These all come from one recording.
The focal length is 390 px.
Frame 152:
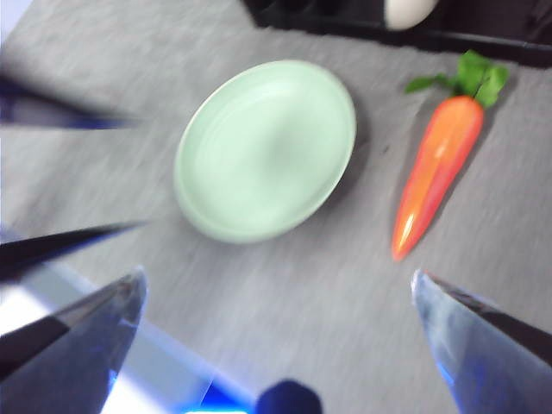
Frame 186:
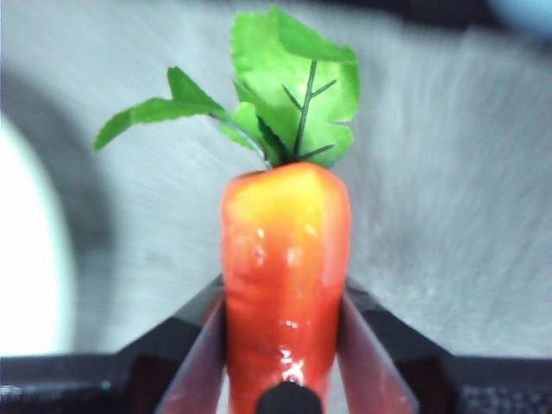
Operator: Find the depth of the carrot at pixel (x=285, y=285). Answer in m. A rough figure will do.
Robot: 0.10
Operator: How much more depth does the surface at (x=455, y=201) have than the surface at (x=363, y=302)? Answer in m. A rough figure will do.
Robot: 0.04
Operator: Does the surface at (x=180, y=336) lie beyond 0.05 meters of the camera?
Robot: yes
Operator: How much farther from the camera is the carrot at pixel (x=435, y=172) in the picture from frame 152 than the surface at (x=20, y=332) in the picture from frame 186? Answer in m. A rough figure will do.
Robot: 0.15
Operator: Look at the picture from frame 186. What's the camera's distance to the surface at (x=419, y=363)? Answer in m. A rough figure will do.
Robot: 0.08
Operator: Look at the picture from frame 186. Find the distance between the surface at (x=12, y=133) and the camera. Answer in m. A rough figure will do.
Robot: 0.18
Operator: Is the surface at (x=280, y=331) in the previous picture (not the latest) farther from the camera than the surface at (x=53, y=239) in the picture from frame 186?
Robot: yes
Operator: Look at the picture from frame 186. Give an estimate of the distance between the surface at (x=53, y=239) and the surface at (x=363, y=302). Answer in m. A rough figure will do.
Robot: 0.14
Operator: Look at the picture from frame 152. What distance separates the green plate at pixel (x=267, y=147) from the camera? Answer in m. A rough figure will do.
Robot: 0.42
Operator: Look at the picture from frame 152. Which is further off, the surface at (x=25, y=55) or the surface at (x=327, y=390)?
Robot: surface at (x=25, y=55)
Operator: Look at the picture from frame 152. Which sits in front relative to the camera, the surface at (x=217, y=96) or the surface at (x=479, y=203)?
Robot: surface at (x=479, y=203)
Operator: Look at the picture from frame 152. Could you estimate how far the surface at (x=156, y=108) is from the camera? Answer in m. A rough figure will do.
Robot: 0.51
